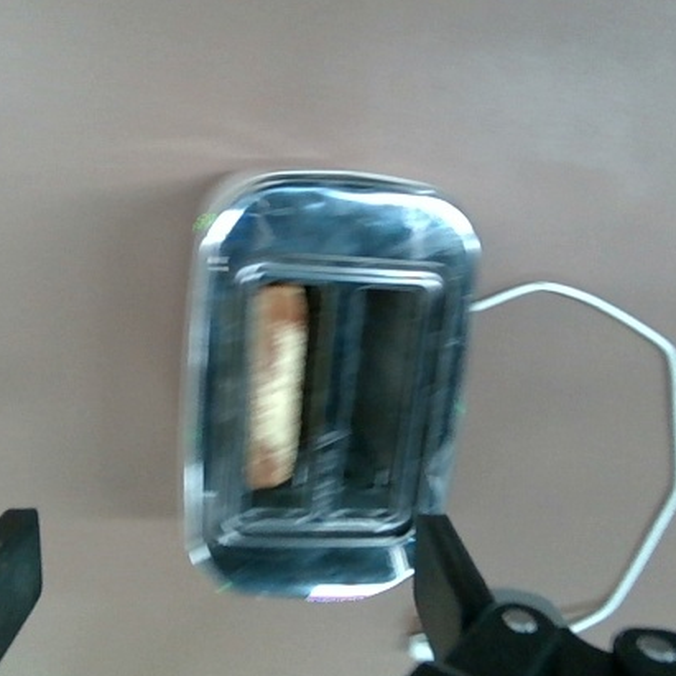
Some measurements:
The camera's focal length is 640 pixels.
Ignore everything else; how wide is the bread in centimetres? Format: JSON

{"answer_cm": 3.3}

